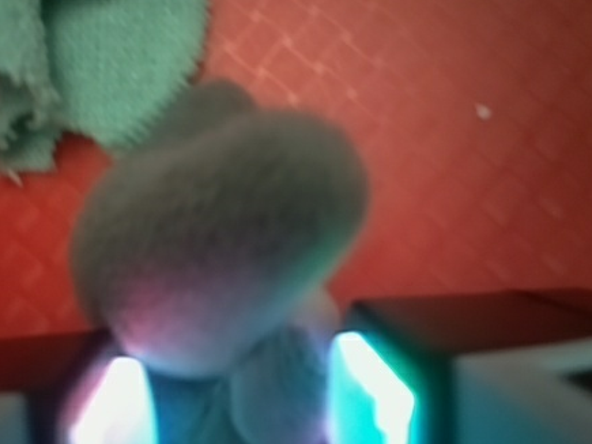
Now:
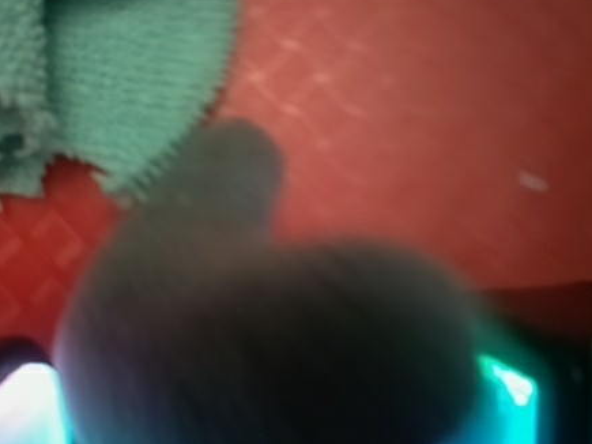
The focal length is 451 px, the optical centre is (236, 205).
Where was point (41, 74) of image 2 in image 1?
[44, 59]
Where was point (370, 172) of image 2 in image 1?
[338, 119]
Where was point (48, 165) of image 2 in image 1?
[57, 141]
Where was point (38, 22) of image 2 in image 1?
[38, 18]
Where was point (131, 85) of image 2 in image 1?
[121, 65]
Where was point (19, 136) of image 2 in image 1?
[30, 114]
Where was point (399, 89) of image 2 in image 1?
[356, 44]
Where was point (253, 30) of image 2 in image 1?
[223, 8]
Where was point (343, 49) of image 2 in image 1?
[303, 15]
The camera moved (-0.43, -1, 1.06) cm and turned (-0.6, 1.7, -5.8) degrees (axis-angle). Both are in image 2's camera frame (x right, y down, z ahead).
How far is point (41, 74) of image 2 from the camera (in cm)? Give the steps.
Match in image 1: (44, 59)
Lens distortion: small
Without the rotation = (44, 59) rotated by (0.6, -1.7, 5.8) degrees = (44, 32)
Shift in y = 32 - 74 = -42 px
Pixels from centre = 32 - 205 = -173 px
Depth = (focal length * move down - pixels from centre * move ahead) / shift = (451 * (-1) - (-173) * 1.06) / (-42) = (-451 - (-183.38)) / (-42) = -267.62 / (-42) = 6.4 cm
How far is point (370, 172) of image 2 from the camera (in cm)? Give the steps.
Match in image 1: (338, 119)
Lens distortion: small
Without the rotation = (338, 119) rotated by (0.6, -1.7, 5.8) degrees = (333, 125)
Shift in y = 125 - 172 = -47 px
Pixels from centre = 125 - 205 = -80 px
Depth = (focal length * move down - pixels from centre * move ahead) / shift = (451 * (-1) - (-80) * 1.06) / (-47) = (-451 - (-84.8)) / (-47) = -366.2 / (-47) = 7.8 cm
